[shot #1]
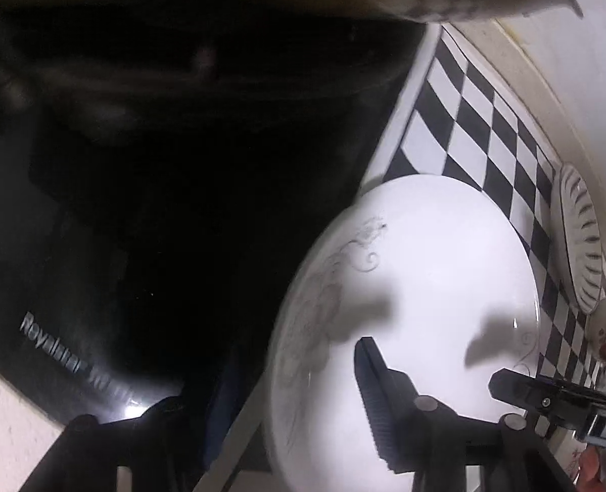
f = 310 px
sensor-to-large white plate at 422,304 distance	183 millimetres.
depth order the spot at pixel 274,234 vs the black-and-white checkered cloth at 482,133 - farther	The black-and-white checkered cloth at 482,133.
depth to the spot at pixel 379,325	169 millimetres.
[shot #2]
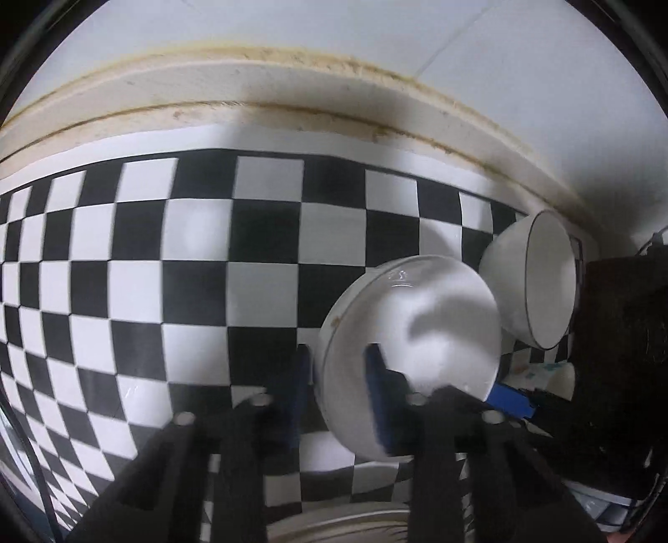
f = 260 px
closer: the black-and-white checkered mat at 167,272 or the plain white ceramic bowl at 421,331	The black-and-white checkered mat.
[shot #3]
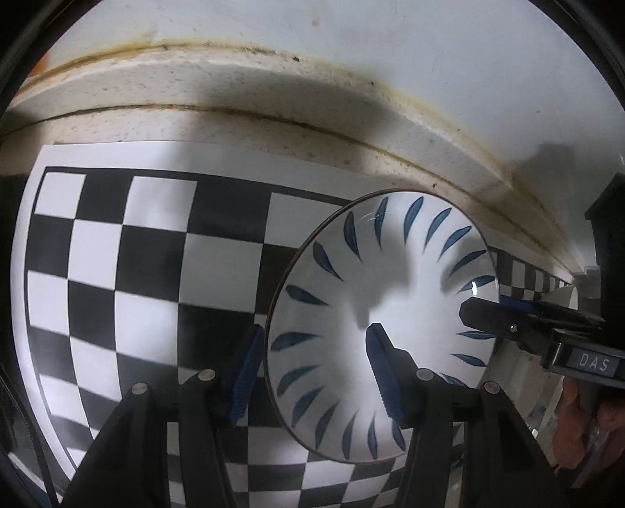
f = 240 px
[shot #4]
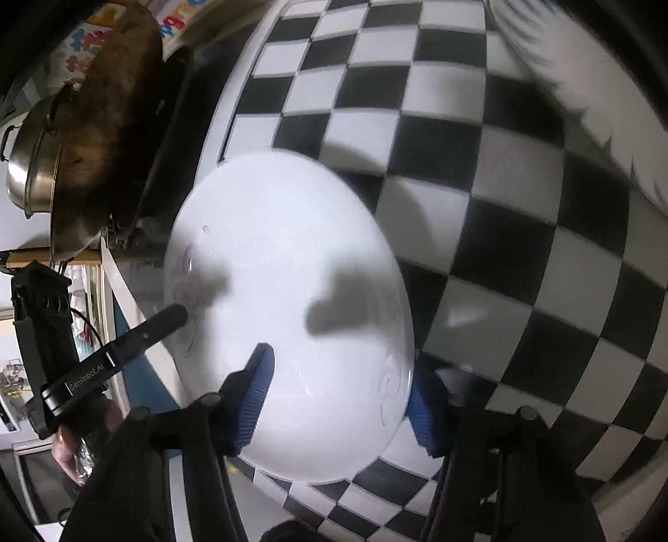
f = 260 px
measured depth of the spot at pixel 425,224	117 millimetres.
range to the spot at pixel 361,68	122 millimetres.
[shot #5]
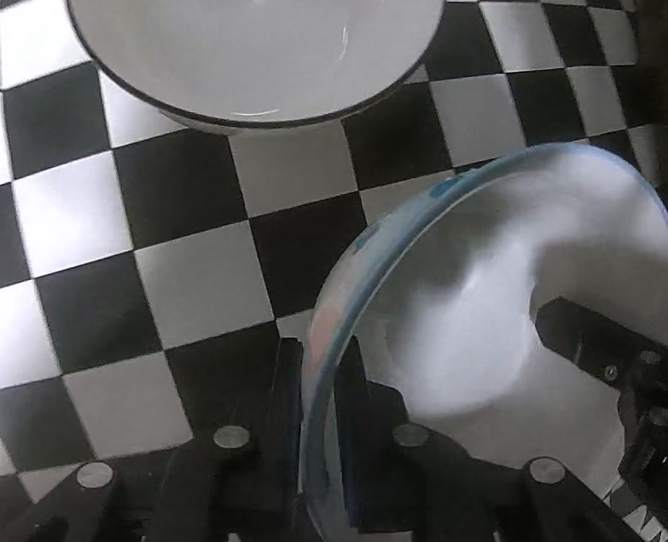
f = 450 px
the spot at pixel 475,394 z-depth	166 millimetres.
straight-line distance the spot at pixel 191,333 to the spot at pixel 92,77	124 millimetres.
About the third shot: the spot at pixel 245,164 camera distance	151 millimetres.
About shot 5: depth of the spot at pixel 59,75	157 millimetres.
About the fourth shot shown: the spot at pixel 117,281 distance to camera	458 millimetres.
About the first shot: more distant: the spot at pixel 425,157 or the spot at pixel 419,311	The spot at pixel 425,157.
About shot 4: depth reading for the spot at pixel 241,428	69 millimetres.
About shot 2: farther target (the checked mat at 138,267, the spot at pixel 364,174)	The spot at pixel 364,174.
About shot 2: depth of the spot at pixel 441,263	153 millimetres.
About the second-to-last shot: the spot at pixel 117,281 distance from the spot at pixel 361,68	648 millimetres.
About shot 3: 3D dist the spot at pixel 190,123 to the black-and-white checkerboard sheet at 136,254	103 millimetres.
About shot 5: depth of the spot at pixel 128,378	178 millimetres.
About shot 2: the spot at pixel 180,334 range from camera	150 millimetres.
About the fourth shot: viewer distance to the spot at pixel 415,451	126 millimetres.
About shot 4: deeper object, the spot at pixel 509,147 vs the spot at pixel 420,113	The spot at pixel 420,113.
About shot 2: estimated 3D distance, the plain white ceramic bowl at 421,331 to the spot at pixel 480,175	183 millimetres.
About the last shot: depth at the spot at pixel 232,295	187 millimetres.
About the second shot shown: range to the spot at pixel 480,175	223 millimetres.
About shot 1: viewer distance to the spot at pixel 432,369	176 millimetres.
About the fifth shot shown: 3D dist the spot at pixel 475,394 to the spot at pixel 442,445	96 millimetres.
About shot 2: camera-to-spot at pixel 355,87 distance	162 millimetres.
